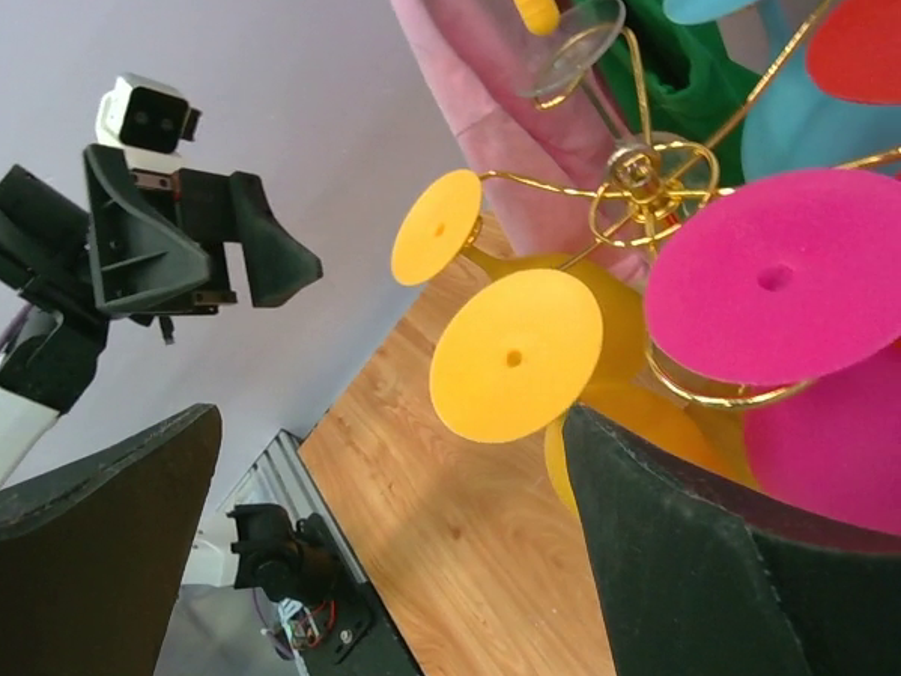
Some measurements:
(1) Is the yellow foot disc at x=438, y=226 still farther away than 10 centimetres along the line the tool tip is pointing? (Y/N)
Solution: Y
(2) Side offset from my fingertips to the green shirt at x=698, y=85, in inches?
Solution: 6 inches to the right, roughly.
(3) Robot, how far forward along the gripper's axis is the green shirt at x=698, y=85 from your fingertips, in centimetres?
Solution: Estimated 24 centimetres.
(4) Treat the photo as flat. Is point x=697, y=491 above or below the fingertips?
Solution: Point x=697, y=491 appears below the fingertips in the photo.
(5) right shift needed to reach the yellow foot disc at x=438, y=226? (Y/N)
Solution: Y
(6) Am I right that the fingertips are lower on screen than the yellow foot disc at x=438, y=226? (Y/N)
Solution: Y.
